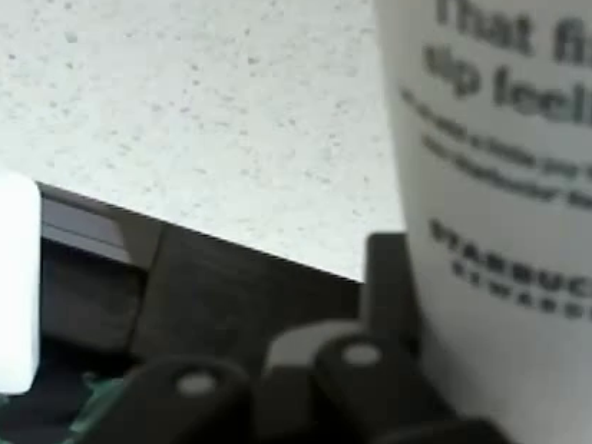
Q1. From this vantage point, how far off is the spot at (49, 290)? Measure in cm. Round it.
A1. 181 cm.

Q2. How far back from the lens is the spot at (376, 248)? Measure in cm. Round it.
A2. 16 cm.

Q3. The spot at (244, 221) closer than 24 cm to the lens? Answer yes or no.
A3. No.

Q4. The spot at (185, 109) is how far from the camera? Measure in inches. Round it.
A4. 14 in.

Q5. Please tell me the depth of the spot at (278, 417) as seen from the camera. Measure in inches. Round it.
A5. 5 in.

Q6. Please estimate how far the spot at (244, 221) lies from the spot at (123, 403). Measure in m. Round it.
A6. 0.30 m.

